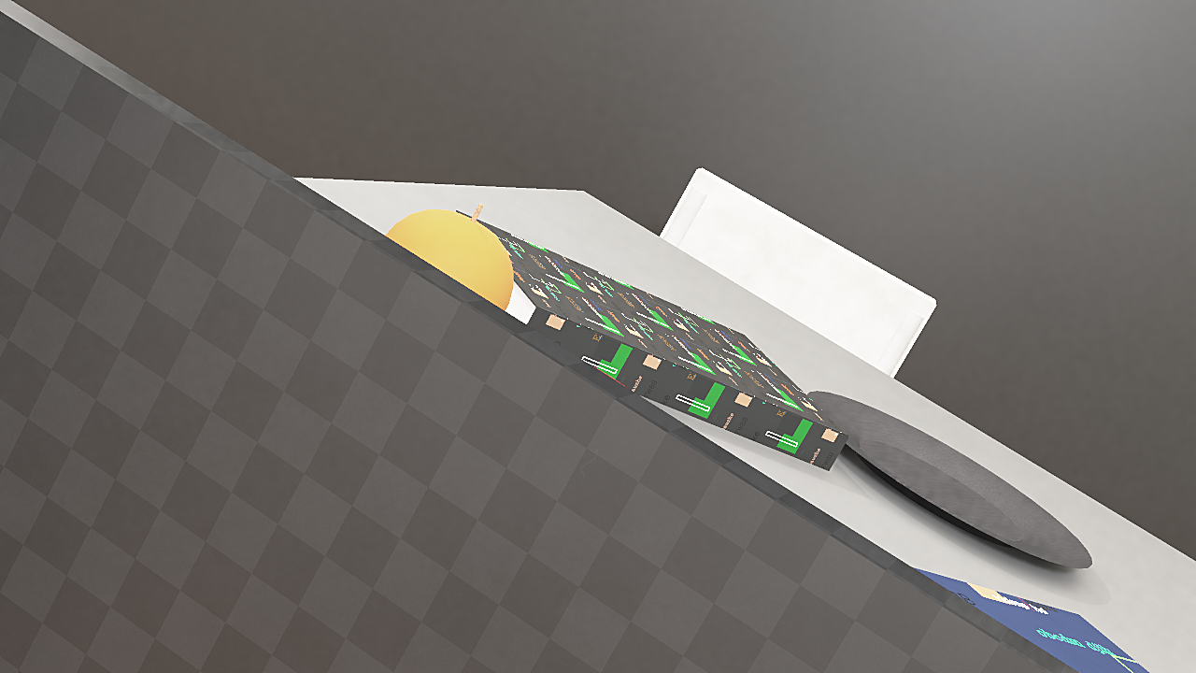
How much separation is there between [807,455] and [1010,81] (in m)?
2.907

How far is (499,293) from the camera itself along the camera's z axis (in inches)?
41.54

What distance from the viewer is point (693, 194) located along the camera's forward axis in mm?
3093

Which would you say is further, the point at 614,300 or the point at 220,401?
the point at 614,300

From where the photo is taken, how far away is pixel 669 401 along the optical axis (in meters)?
1.228

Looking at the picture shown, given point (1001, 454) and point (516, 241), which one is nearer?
point (516, 241)

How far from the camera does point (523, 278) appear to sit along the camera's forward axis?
1.224 metres

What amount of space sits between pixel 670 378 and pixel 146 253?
2.156 ft

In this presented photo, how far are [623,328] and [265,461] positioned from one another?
2.185ft

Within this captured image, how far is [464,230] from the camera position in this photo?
3.447 feet

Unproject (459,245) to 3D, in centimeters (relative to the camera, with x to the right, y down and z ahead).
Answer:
(-7.2, -4.7, 104.3)

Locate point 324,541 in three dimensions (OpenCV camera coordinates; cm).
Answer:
(-7.8, 5.9, 57.8)

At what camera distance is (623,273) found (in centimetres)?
156.2

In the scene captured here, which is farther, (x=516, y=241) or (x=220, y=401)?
(x=516, y=241)

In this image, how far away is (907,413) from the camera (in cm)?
163.3

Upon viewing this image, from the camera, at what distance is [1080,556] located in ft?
4.533

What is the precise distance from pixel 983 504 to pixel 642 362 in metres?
0.344
